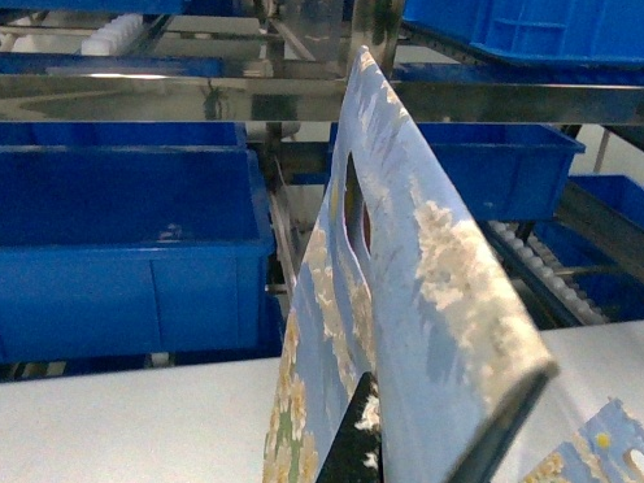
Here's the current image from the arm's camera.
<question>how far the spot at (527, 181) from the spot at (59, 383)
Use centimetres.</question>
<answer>90.0</answer>
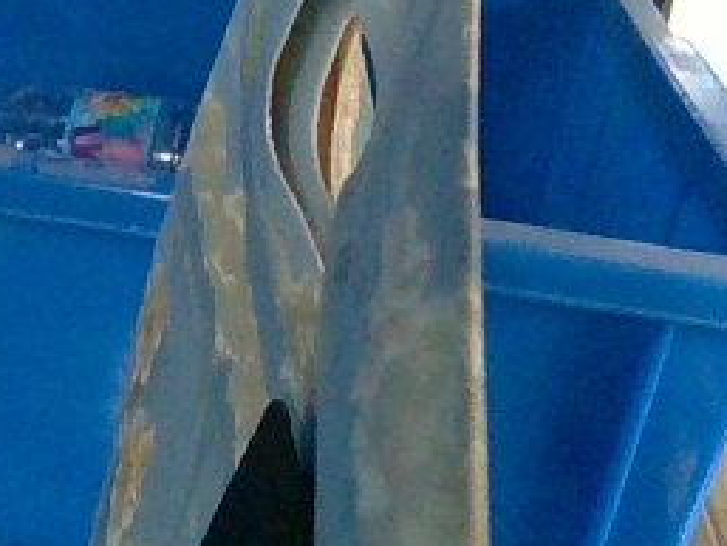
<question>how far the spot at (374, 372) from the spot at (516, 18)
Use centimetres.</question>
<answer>57.6</answer>
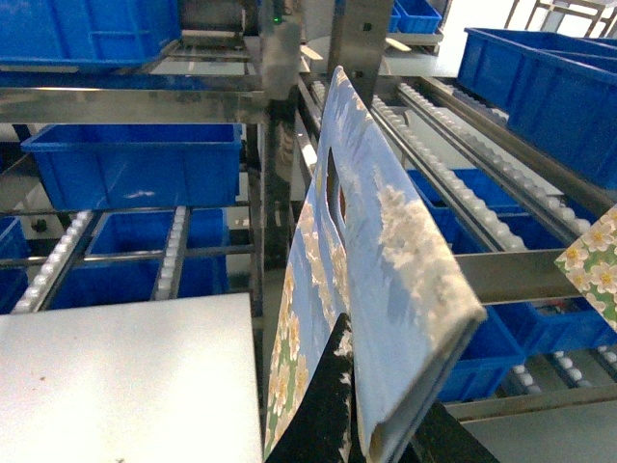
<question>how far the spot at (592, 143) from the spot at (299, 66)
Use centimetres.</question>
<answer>57.1</answer>
